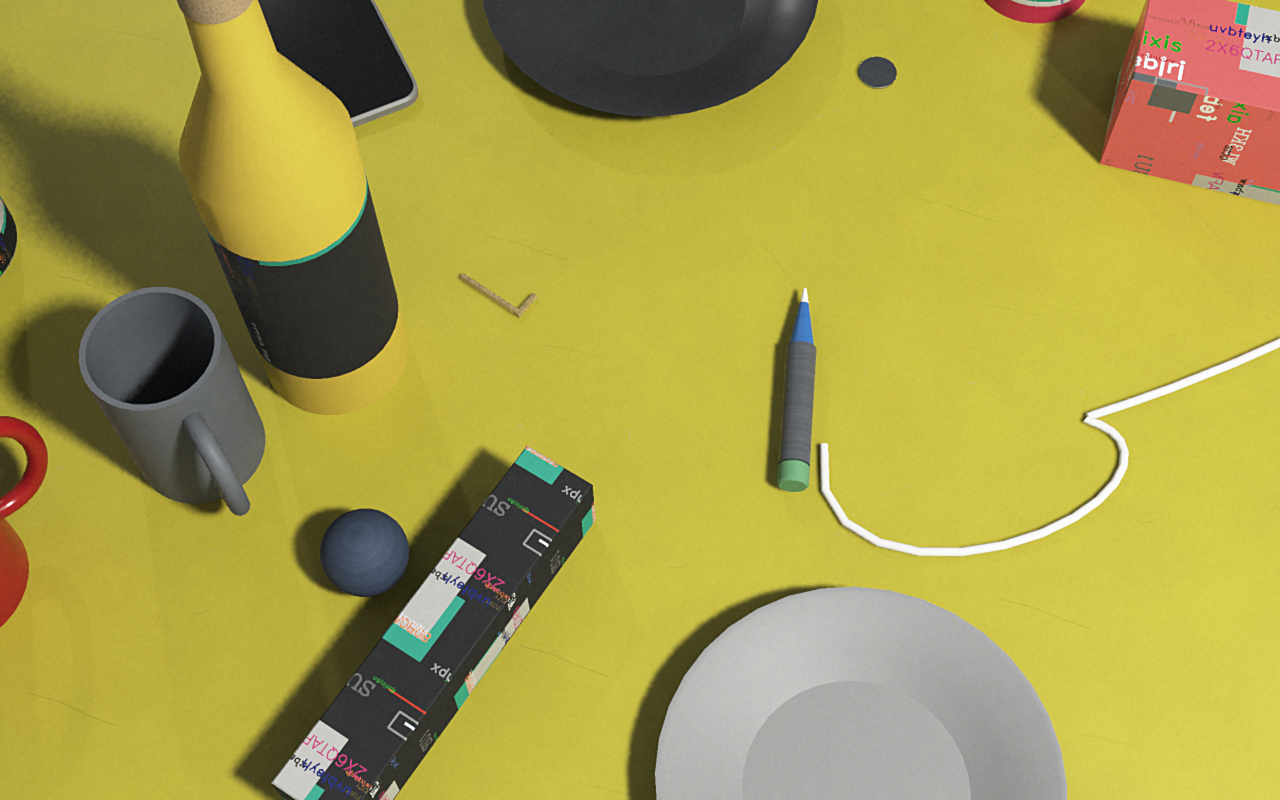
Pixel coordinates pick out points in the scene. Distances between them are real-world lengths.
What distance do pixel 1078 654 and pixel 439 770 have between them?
1.018 ft

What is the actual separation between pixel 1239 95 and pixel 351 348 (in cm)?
47.0

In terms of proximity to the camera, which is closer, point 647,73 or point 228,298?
point 228,298

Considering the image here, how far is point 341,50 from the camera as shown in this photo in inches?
39.97

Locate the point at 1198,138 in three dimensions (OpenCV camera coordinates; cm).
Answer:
(29.7, -13.9, 94.0)

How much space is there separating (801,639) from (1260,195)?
367mm

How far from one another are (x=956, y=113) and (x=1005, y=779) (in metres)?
0.39

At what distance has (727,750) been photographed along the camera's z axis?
82.4 centimetres

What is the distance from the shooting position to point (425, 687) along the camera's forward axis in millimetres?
802

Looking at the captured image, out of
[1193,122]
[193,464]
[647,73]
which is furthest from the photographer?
[647,73]

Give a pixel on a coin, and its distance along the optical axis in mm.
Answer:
(877, 72), 1011 mm

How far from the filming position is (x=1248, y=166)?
94.8 cm

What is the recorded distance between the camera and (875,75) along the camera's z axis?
39.78 inches

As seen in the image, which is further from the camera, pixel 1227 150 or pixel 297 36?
pixel 297 36

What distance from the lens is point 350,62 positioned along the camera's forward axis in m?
1.01

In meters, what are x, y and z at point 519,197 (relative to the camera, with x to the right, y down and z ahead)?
(-0.067, -0.112, 0.977)

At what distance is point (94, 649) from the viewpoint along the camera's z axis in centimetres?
85.9

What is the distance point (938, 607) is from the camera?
0.84 metres

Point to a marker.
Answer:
(797, 404)
